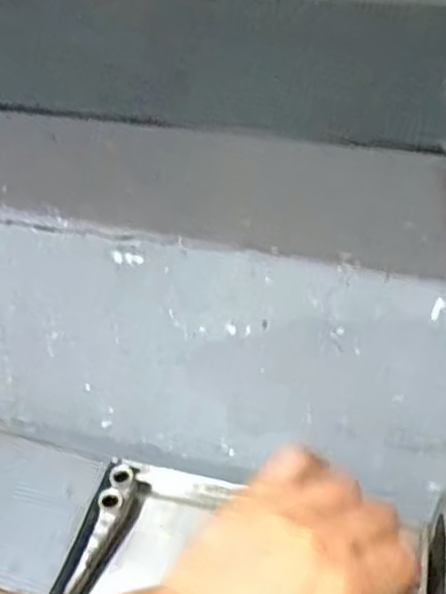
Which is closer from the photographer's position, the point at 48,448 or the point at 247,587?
the point at 247,587

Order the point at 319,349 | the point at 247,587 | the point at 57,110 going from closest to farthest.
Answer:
the point at 247,587
the point at 57,110
the point at 319,349

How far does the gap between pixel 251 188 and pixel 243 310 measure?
5.91 inches

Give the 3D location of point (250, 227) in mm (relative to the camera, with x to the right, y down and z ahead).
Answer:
(26, -66, 681)

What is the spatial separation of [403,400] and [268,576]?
1.648ft

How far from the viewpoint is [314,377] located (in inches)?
31.20

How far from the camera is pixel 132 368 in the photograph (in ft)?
2.860

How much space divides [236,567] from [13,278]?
1.901 feet

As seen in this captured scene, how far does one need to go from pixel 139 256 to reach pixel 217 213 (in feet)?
0.338

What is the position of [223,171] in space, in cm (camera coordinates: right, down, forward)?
(0.0, -11.2, 64.2)

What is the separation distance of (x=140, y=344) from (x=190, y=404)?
0.104 m

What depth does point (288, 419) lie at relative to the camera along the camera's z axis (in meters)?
0.844

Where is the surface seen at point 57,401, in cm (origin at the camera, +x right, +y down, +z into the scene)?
(-22.1, 14.1, 95.1)

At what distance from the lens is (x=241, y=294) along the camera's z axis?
0.739 metres

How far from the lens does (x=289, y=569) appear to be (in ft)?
1.042

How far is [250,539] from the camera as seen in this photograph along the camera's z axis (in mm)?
325

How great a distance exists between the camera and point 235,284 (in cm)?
73.0

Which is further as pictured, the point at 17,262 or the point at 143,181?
the point at 17,262

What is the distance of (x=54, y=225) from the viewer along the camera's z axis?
74.3 centimetres

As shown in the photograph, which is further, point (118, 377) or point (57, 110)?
point (118, 377)

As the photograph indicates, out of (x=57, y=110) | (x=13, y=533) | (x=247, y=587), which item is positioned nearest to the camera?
(x=247, y=587)

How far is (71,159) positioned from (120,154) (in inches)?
2.13

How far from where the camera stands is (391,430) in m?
0.819
